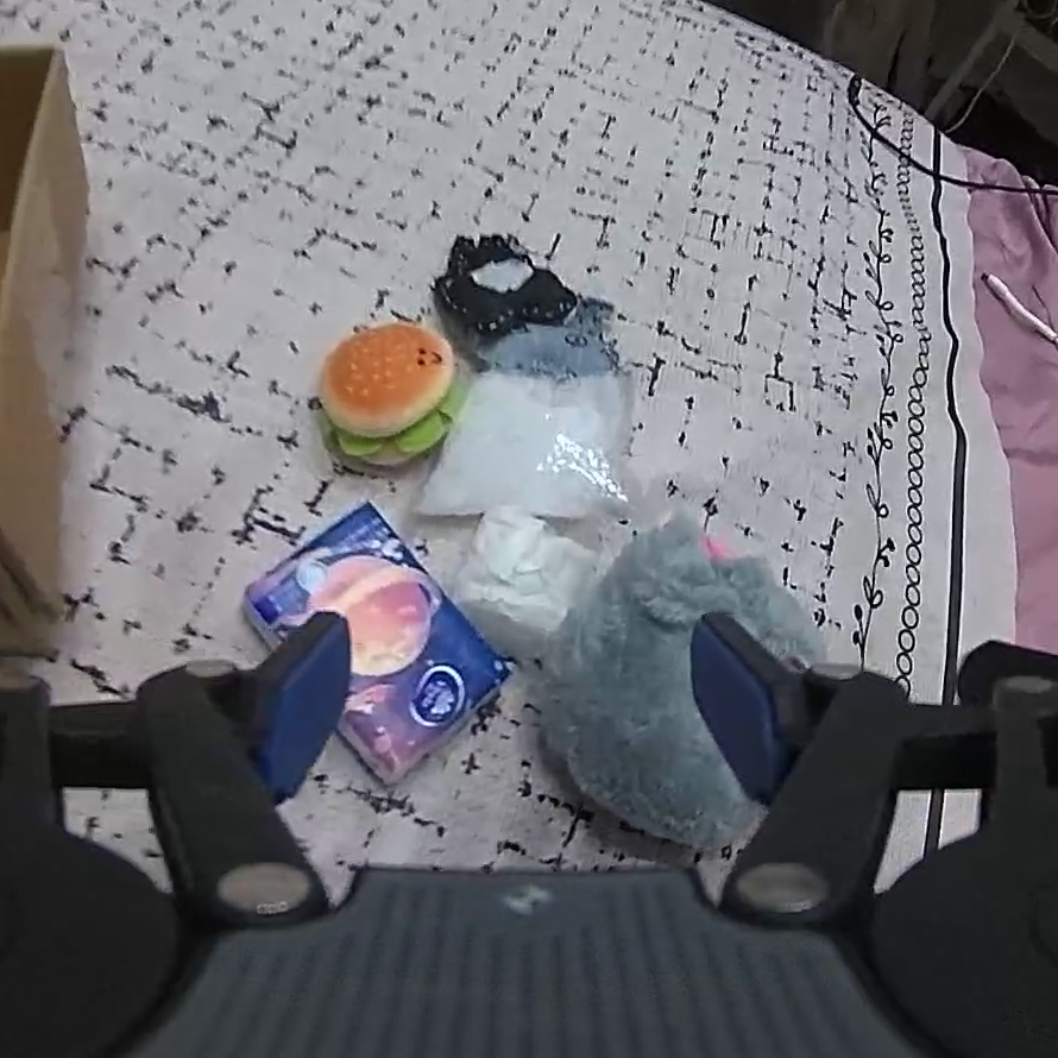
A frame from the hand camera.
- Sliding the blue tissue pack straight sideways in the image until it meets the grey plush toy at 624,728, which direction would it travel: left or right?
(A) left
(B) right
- B
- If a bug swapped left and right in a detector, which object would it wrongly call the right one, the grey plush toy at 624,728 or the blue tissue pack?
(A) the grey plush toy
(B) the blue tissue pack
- B
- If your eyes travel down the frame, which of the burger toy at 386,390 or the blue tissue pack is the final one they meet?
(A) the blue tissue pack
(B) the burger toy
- A
